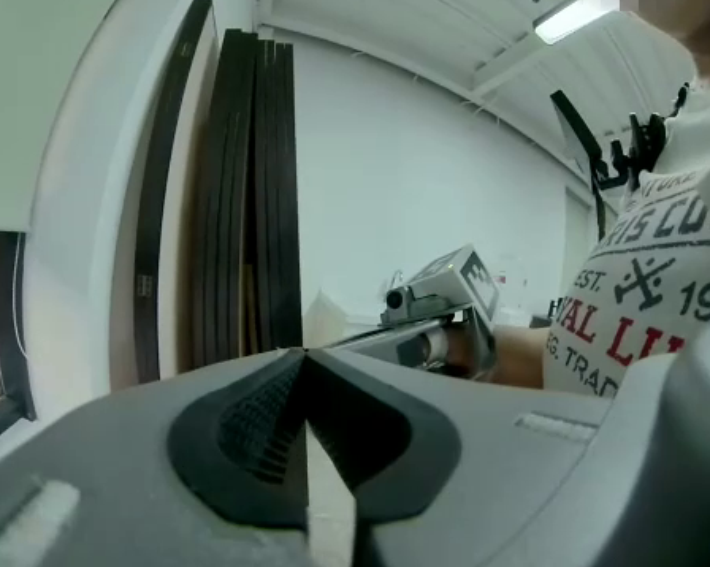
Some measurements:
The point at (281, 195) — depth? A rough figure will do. The point at (281, 195) sits about 61 cm away.
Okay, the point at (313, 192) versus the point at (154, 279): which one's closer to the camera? The closer one is the point at (154, 279).
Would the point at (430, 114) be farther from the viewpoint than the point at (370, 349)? yes
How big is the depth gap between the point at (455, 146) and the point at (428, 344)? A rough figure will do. The point at (455, 146) is 171 cm farther back.
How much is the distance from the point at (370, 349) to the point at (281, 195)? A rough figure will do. About 57 cm.
